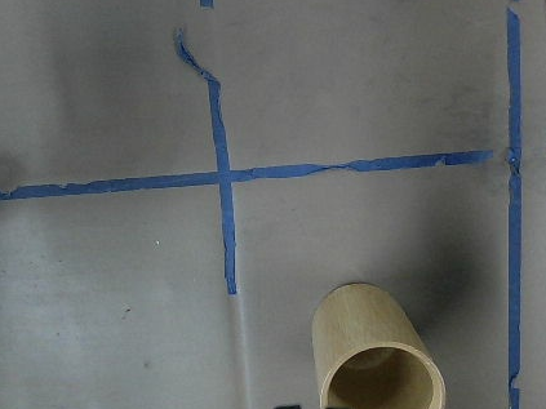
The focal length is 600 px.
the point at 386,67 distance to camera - 19 in
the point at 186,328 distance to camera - 20 in
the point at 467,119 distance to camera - 19 in
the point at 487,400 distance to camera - 20 in
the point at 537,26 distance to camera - 18 in
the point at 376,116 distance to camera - 19 in
